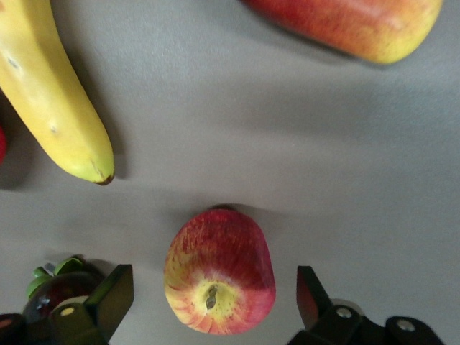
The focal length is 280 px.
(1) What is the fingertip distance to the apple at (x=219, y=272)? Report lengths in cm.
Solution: about 1.9 cm
